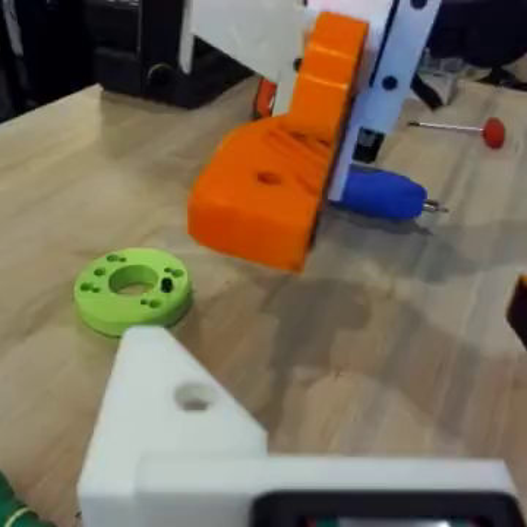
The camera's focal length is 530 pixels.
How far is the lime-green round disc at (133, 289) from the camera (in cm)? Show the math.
Actual size ≈ 8.4 cm
Opposite edges: (77, 301), (188, 279)
Size in the image = √((188 - 77)² + (301 - 279)²) = 113 px
Distance from the camera = focal length · actual size / size in the image = 530 · 8.4 / 113 = 39.4 cm
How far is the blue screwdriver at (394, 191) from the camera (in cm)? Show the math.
Actual size ≈ 4.3 cm
Opposite edges: (389, 218), (398, 174)
Size in the image = √((398 - 389)² + (218 - 174)²) = 45 px
Distance from the camera = focal length · actual size / size in the image = 530 · 4.3 / 45 = 50.6 cm
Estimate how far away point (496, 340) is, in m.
0.407
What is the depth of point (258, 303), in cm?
42.8
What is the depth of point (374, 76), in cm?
27.0
